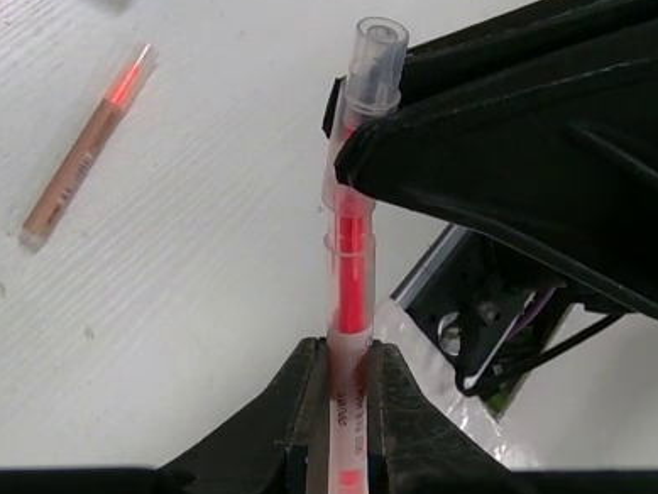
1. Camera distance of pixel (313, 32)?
I'd estimate 41.4 cm.
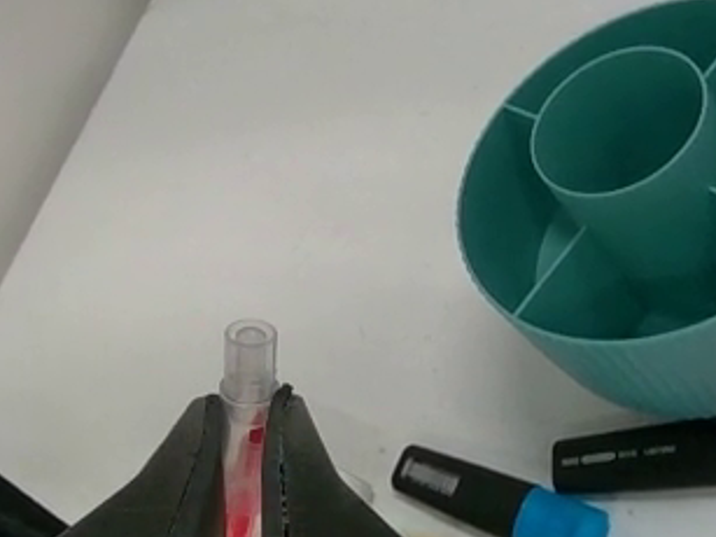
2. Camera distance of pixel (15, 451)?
I'd estimate 64.3 cm.
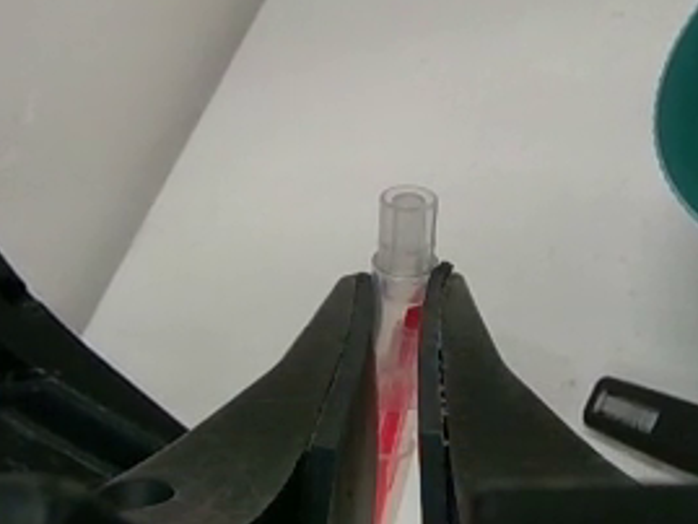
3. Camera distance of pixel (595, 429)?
I'd estimate 43.0 cm.
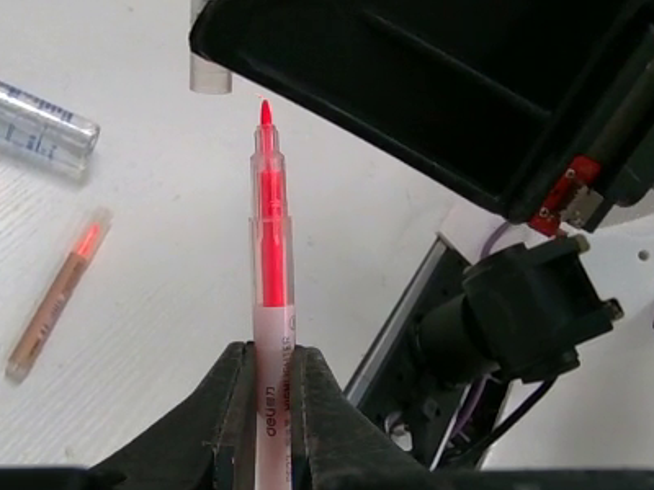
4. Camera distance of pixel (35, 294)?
I'd estimate 36.2 cm.
